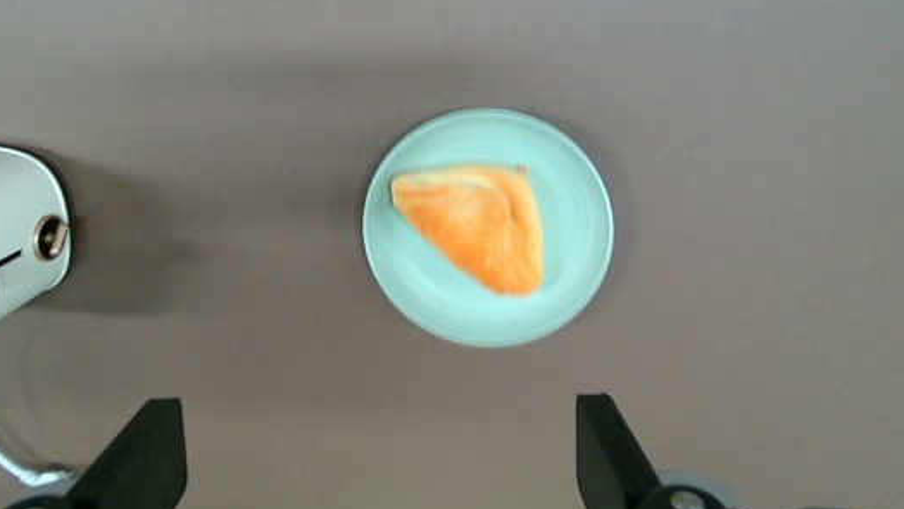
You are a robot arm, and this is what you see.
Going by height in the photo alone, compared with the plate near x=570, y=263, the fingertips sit lower.
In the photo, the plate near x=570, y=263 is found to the right of the gripper.
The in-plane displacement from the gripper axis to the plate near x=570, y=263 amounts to 12cm right and 8cm down.
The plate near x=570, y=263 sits 54cm from the camera.
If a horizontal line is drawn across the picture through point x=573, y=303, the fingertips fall below it.
